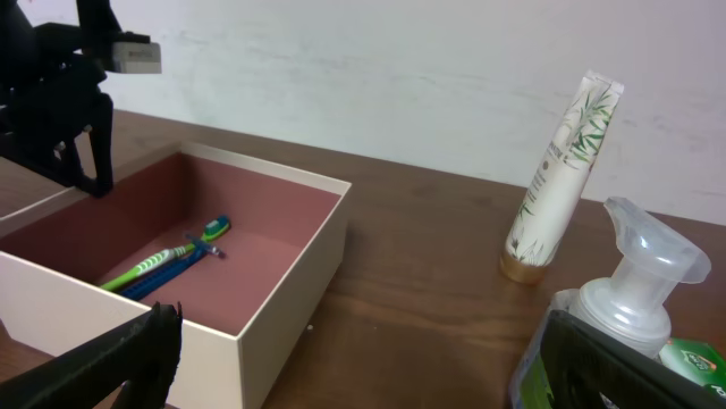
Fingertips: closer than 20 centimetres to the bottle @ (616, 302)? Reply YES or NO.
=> YES
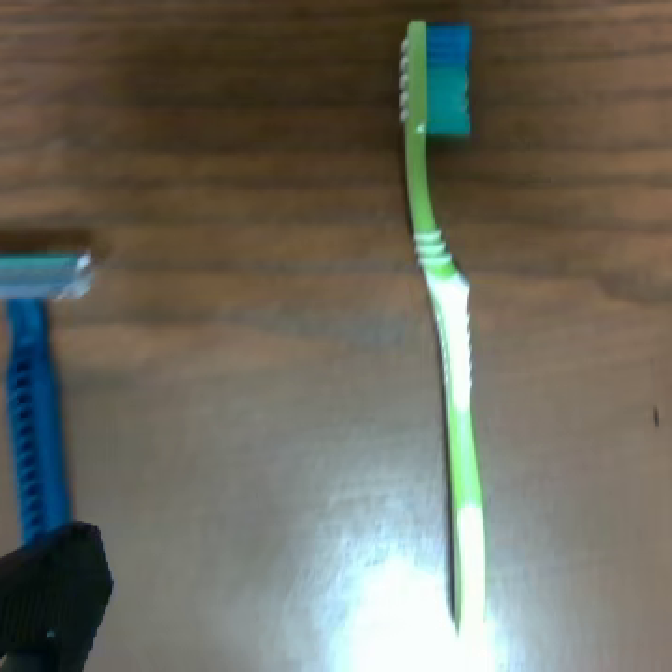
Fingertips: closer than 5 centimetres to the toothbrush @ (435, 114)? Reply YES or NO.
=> NO
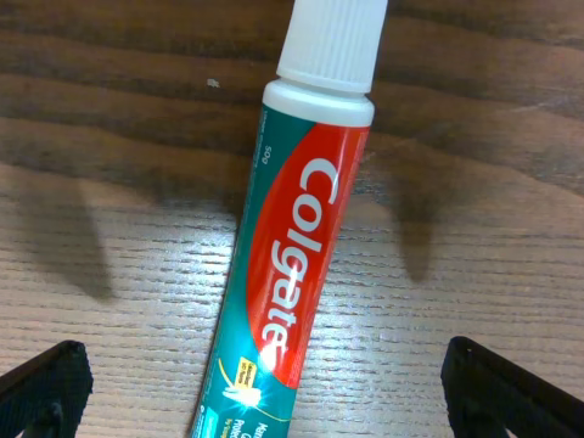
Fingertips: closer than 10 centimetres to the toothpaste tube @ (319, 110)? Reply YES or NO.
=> YES
